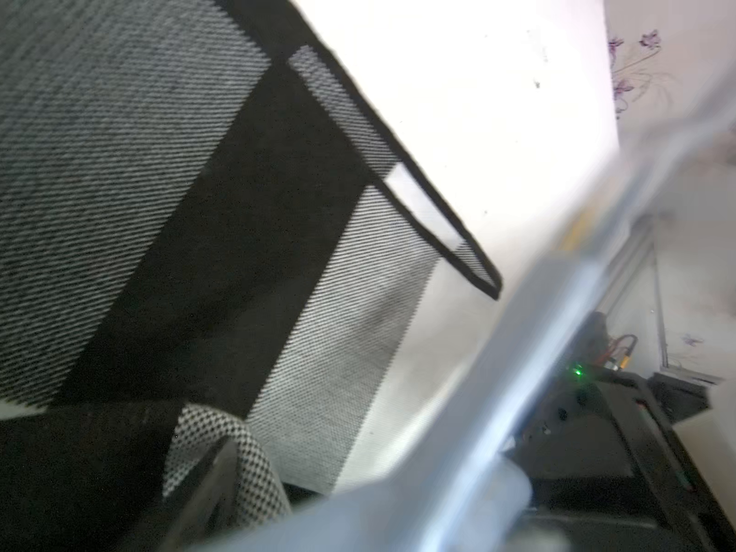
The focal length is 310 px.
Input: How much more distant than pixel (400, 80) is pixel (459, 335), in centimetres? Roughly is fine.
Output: It's 4cm farther away.
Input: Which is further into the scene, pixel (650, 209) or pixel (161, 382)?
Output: Farther: pixel (650, 209)
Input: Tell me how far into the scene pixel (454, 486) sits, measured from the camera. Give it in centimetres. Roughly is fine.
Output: Roughly 8cm.
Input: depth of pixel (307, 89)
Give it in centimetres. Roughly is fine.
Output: Looks like 15cm.
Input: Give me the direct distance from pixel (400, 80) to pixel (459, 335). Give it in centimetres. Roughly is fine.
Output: It comes to 17cm.
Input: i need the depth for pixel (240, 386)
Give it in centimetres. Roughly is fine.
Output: The camera is 14cm from pixel (240, 386).
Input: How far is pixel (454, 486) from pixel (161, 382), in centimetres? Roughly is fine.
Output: Roughly 11cm.
